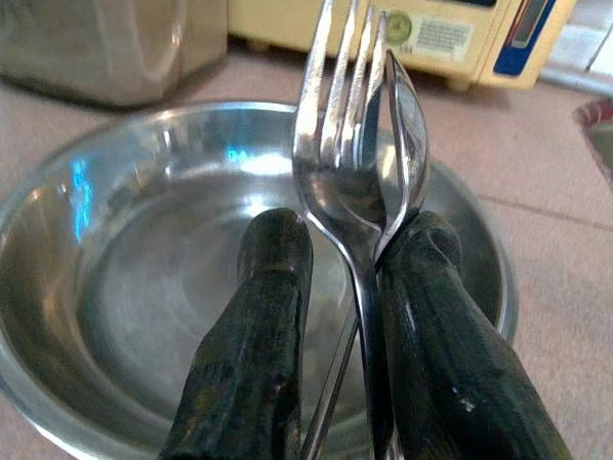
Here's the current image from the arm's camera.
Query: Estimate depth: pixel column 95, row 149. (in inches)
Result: 5.9
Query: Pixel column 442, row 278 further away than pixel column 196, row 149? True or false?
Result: False.
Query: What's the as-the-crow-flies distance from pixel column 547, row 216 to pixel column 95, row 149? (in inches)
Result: 8.4
